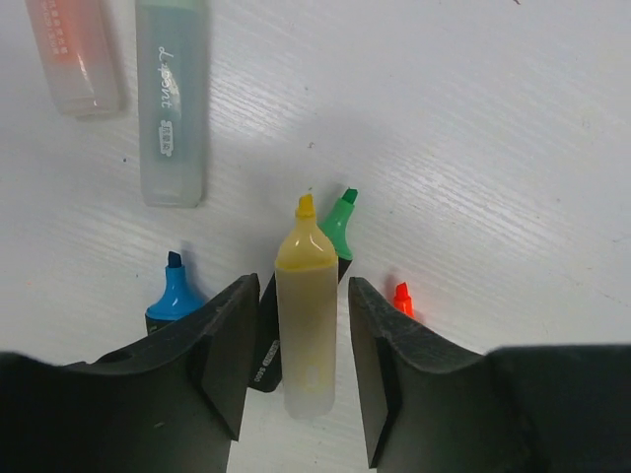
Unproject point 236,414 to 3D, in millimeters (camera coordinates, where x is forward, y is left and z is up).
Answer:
(107, 23, -48)

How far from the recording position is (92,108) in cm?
14.5

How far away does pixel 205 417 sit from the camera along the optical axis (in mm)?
78

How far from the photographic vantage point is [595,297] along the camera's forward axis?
0.595 feet

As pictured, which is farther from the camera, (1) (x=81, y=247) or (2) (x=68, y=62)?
(1) (x=81, y=247)

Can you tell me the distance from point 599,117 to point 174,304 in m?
0.196

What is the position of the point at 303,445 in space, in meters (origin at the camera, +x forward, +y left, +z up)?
(0.190, 0.008, -0.101)

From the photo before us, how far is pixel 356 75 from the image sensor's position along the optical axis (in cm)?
15.3

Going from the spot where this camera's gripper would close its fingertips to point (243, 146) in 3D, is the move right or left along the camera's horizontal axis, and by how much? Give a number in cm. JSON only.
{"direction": "left", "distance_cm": 2.5}

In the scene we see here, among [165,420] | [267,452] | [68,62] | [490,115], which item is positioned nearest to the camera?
[165,420]

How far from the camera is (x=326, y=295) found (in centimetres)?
15.1

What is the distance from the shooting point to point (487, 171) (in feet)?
0.541

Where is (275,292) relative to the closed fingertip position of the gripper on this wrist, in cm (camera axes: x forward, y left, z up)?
(1.1, 1.2, -0.5)

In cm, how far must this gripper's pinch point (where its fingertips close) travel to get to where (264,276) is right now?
2.6

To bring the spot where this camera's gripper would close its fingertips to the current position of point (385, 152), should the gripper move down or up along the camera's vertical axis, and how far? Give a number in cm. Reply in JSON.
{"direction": "up", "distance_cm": 5.4}

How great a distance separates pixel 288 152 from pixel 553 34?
0.117 m

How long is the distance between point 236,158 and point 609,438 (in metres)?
0.147

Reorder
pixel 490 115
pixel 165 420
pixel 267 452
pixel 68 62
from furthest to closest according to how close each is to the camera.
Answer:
pixel 267 452 > pixel 490 115 > pixel 68 62 > pixel 165 420

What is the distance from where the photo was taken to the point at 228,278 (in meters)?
0.168

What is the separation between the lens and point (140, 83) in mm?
140

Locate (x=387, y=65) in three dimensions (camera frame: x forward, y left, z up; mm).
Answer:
(153, -28, 70)

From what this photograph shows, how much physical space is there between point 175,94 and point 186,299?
3.17 inches

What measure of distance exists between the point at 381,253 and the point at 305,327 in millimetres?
47

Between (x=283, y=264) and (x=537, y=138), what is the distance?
0.120 m

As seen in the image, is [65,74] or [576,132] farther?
[576,132]

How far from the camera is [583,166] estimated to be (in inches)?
6.57

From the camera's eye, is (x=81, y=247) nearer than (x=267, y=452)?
Yes
